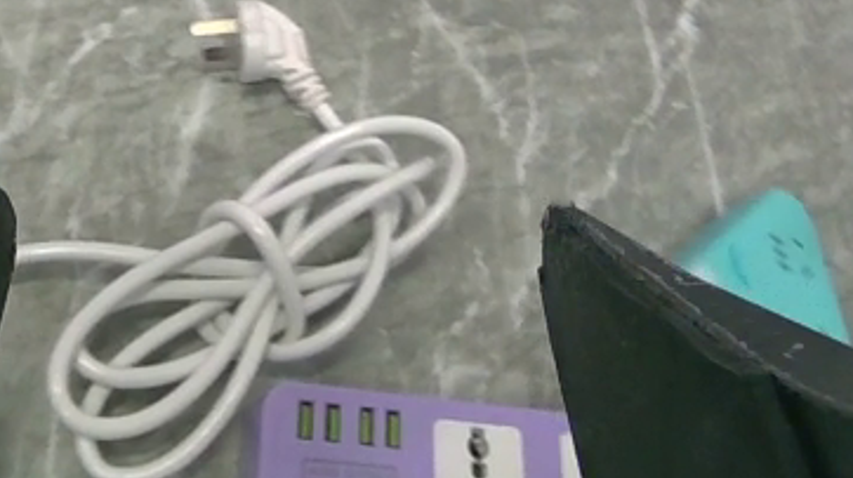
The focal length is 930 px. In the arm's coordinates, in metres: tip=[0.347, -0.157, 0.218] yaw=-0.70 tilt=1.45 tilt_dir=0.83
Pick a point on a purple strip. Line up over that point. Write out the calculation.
Purple strip: at (420, 467)
Going straight down, the gripper lands at: (118, 466)
Error right in the image ≈ 0.097 m
Error up in the image ≈ 0.001 m
Image right, in the arm's axes = (cos(yaw), sin(yaw)) = (cos(-0.70), sin(-0.70)) = (0.765, -0.644)
Image up, in the arm's axes = (-sin(yaw), cos(yaw)) = (0.644, 0.765)
Move = error right × image right + error up × image up = 0.097 × (0.765, -0.644) + 0.001 × (0.644, 0.765) = (0.075, -0.062) m
Goal = tip + move = (0.347, -0.157) + (0.075, -0.062) = (0.422, -0.219) m
Distance to move = √(0.075² + (-0.062)²) = 0.097 m
Lined up to begin with (within 0.02 m)? 0.097 ≥ 0.02, so no
